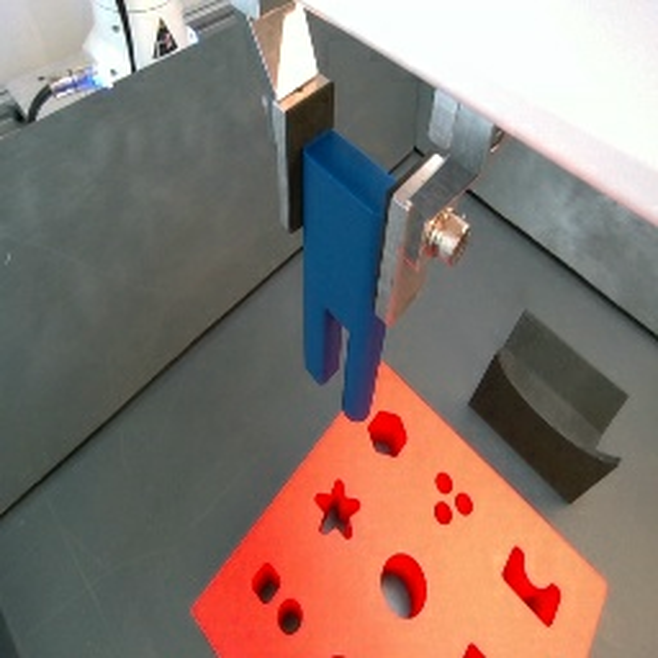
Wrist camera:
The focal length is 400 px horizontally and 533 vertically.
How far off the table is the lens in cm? 37.2
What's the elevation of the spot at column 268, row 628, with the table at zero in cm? 4.8
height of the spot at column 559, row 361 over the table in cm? 2.4
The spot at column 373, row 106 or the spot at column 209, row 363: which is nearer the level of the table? spot at column 209, row 363
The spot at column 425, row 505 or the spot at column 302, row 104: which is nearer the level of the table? spot at column 425, row 505
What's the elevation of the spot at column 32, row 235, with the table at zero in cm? 11.9
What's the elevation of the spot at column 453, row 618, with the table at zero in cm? 4.8
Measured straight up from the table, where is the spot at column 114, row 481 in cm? 0.0
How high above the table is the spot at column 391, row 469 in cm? 4.9
